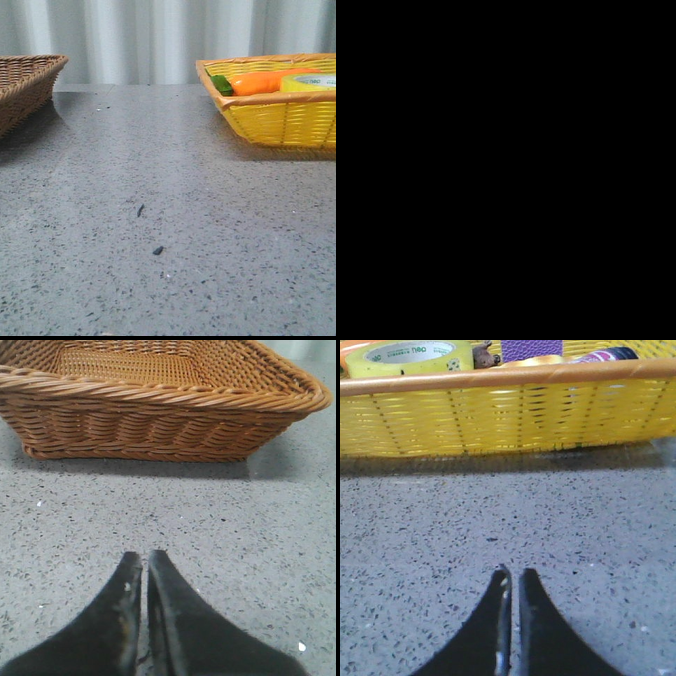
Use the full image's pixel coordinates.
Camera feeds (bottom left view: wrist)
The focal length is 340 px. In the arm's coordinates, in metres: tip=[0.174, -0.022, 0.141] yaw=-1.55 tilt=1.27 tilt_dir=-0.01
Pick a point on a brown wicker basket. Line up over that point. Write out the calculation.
Brown wicker basket: pixel (143, 410)
Going straight down, the gripper lands at: (129, 651)
Offset right in the image ≈ -0.001 m
Offset up in the image ≈ 0.123 m
Image right, in the arm's axes = (cos(yaw), sin(yaw)) = (cos(-1.55), sin(-1.55)) = (0.021, -1.000)
Image up, in the arm's axes = (-sin(yaw), cos(yaw)) = (1.000, 0.021)
Move = offset right · image right + offset up · image up = -0.001 · (0.021, -1.000) + 0.123 · (1.000, 0.021) = (0.123, 0.004) m
Goal = tip + move = (0.174, -0.022) + (0.123, 0.004) = (0.297, -0.018) m
Length of the move = √(0.123² + 0.004²) = 0.123 m
Already lined up (within 0.02 m)? 0.123 ≥ 0.02, so no
